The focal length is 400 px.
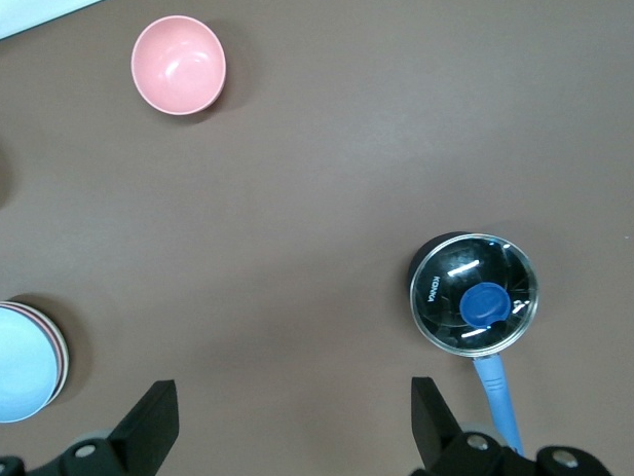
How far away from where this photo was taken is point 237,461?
2.237 feet

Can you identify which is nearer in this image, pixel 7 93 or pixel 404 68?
pixel 404 68

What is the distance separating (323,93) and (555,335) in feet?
1.71

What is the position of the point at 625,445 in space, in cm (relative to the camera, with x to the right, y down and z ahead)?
(49.1, 33.0, 62.0)

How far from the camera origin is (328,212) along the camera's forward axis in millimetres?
622

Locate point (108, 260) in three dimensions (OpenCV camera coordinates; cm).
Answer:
(-34.8, 3.8, 66.3)

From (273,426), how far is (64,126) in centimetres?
60.2

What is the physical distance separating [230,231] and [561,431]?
621 mm

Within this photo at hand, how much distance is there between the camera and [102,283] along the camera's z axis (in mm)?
668

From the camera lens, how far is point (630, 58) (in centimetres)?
55.9

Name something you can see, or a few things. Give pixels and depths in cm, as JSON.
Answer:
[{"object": "lidded saucepan", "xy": [473, 294], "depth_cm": 49.6}]

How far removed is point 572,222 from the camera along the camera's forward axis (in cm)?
59.1

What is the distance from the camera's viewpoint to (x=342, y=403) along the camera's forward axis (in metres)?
0.65

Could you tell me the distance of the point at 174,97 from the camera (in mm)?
601

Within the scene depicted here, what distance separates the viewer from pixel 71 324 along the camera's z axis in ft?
2.24

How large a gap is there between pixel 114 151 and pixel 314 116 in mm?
328

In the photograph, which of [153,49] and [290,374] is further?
[290,374]
